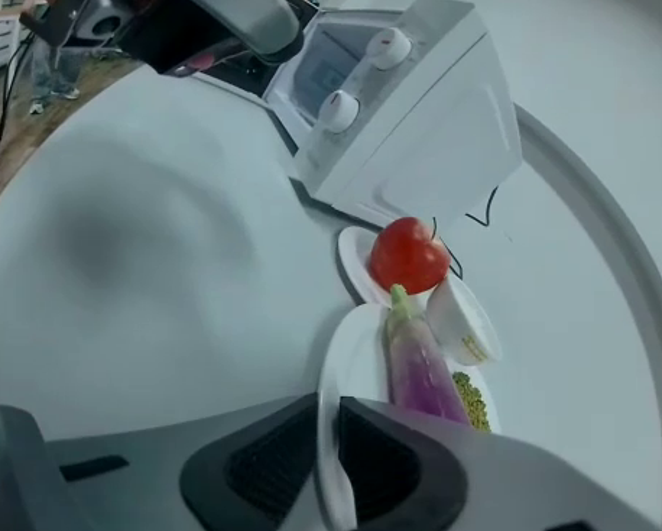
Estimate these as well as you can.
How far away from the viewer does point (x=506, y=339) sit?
Relative to the camera, point (x=506, y=339) sits at a depth of 92.5 centimeters.

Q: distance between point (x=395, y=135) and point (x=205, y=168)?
The vector from point (x=395, y=135) to point (x=205, y=168) has a length of 17.8 centimeters.

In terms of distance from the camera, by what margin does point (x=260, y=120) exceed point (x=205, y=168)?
Relative to the camera, point (x=260, y=120) is deeper than point (x=205, y=168) by 20.4 centimeters.

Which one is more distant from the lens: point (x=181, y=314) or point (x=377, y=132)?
Of point (x=181, y=314) and point (x=377, y=132), the one sitting further away is point (x=377, y=132).

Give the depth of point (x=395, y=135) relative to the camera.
The range from the camera to point (x=395, y=135) is 19.2 centimeters.

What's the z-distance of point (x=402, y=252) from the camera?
Point (x=402, y=252) sits 19.5 centimeters from the camera.

